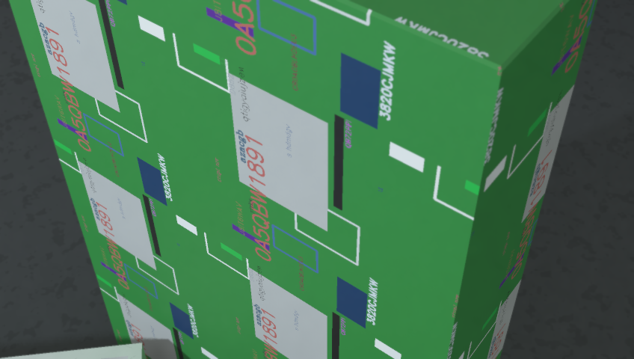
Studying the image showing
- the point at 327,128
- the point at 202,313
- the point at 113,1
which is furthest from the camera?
the point at 202,313

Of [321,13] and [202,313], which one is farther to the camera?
[202,313]

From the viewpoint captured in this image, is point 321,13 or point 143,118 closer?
point 321,13

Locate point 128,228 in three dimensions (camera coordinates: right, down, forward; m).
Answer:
(-0.077, 0.020, 0.355)

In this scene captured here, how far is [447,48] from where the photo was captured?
0.19 metres

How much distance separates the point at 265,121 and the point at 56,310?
0.993 feet

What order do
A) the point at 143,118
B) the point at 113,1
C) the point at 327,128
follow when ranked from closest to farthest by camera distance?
the point at 327,128 < the point at 113,1 < the point at 143,118

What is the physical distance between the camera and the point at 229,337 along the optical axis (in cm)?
35.8

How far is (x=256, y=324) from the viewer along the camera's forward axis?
0.34 m

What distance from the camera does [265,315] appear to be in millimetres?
324

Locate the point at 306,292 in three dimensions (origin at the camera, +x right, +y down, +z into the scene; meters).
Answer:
(-0.004, 0.038, 0.293)

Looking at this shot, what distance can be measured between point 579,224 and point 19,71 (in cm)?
41.7

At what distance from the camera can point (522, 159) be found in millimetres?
230

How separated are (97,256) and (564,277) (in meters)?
0.28

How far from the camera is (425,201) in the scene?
0.22 metres

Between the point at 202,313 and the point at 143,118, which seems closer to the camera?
the point at 143,118

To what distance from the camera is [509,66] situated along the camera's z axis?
7.26 inches

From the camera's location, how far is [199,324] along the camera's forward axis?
0.37 metres

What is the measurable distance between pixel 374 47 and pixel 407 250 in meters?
0.07

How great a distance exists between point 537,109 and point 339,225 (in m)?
0.07

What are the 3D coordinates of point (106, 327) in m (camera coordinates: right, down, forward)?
(-0.120, 0.084, 0.493)

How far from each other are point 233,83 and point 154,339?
209 mm

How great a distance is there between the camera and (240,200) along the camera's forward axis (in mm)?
284
